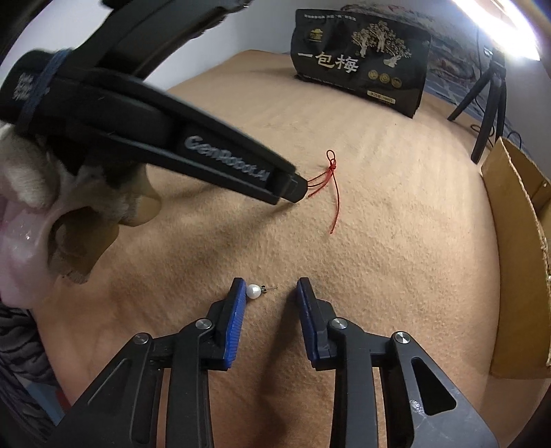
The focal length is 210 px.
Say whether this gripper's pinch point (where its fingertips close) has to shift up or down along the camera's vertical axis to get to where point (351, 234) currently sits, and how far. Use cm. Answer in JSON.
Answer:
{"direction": "up", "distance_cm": 3.3}

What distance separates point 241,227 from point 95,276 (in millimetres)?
144

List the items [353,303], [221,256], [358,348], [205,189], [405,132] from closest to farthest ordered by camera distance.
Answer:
[358,348] < [353,303] < [221,256] < [205,189] < [405,132]

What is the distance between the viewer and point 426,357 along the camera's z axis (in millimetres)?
50

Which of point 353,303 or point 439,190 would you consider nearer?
point 353,303

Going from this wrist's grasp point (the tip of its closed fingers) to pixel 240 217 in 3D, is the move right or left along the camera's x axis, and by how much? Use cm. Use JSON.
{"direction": "left", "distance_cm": 2.3}

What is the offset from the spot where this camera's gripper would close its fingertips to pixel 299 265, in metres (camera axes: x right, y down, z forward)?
(0.016, -0.014, 0.002)

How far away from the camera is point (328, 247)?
0.14 meters

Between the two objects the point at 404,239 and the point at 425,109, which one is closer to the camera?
the point at 404,239

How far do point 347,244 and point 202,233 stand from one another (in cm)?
10.3

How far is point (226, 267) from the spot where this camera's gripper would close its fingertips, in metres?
0.03

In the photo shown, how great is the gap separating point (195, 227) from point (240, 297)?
0.08 meters

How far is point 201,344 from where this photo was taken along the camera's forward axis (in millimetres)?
69

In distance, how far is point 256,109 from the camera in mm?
250

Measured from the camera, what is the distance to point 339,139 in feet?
0.66

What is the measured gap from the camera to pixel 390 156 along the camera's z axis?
0.18 m

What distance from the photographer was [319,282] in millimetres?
123

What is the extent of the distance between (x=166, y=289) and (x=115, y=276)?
57mm

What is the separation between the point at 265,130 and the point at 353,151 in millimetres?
98

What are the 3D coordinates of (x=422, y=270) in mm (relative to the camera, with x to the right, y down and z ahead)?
(105, 28, 118)

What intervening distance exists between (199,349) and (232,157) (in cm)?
7.0

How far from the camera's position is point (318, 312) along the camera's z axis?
0.282ft

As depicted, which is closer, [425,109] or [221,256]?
[221,256]

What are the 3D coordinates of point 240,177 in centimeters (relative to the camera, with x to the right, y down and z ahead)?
(-1.2, -2.0, 8.2)

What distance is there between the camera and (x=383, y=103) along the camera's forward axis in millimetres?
253

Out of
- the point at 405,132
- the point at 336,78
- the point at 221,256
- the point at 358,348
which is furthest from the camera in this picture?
the point at 336,78

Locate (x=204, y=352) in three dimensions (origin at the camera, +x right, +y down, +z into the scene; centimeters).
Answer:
(-2.5, 4.5, 6.5)
